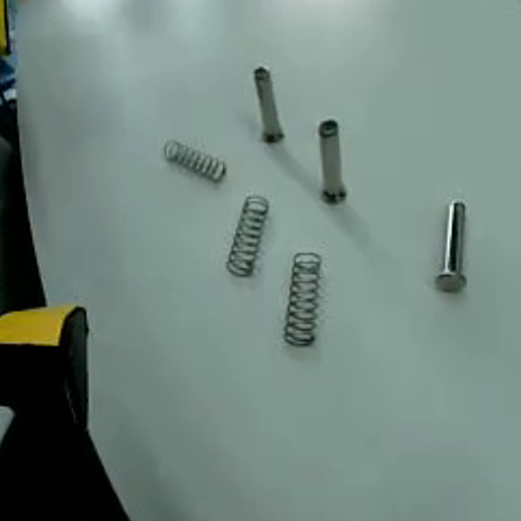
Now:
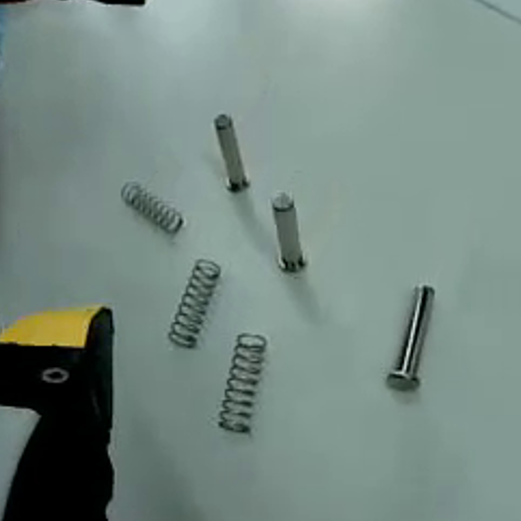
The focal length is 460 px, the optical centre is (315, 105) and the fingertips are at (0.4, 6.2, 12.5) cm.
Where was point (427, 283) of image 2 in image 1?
[457, 200]
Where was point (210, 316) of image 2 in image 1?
[263, 247]
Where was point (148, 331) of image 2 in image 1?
[204, 266]
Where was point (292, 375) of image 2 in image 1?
[345, 290]
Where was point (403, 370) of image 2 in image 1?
[449, 271]
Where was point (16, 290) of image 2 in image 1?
[58, 245]
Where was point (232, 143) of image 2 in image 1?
[269, 95]
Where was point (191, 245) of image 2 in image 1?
[236, 189]
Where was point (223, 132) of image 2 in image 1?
[262, 83]
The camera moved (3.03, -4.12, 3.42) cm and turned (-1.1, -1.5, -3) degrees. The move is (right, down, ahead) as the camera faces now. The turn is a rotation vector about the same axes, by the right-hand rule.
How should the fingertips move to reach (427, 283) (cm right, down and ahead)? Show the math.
Same point in image 1: (457, 200)
Lens distortion: too large to triangulate
Depth by eye ≈ 24.6 cm
Right of the camera ≈ 6.5 cm
Down from the camera ≈ 10.3 cm
Offset = (right, down, depth) - fingertips = (6.5, 10.3, 24.6) - (0.4, 6.2, 12.5) = (6.1, 4.1, 12.1) cm
Between the fingers? no
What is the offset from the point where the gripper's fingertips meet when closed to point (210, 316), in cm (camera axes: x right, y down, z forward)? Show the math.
Same point in image 1: (263, 247)
Lens distortion: too large to triangulate
Depth by eye ≈ 23.5 cm
Right of the camera ≈ -5.9 cm
Down from the camera ≈ 11.9 cm
Offset = (right, down, depth) - fingertips = (-5.9, 11.9, 23.5) - (0.4, 6.2, 12.5) = (-6.3, 5.7, 11.0) cm
Between the fingers? no
